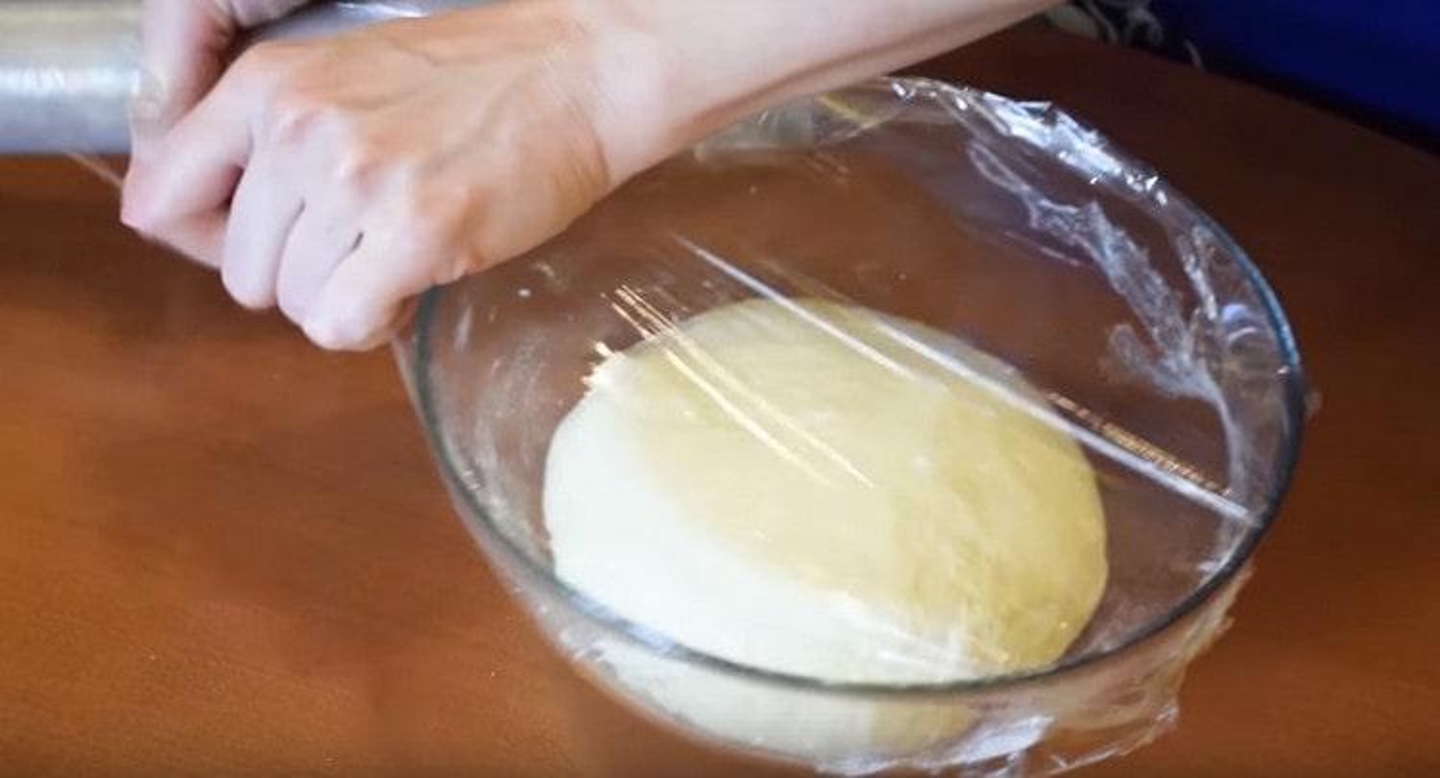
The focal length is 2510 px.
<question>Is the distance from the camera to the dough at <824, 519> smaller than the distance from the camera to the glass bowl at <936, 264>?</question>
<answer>yes</answer>
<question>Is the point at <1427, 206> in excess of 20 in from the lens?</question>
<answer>yes</answer>
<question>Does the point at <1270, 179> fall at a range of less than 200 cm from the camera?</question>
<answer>yes</answer>
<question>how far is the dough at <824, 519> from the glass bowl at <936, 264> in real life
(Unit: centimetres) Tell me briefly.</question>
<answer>Between the glass bowl at <936, 264> and the dough at <824, 519>, the distance is 13 cm.</answer>
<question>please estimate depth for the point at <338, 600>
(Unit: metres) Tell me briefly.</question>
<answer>The point at <338, 600> appears at a camera distance of 0.66 m.</answer>
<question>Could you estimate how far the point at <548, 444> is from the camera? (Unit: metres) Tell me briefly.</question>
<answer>From the lens, the point at <548, 444> is about 0.68 m away.</answer>
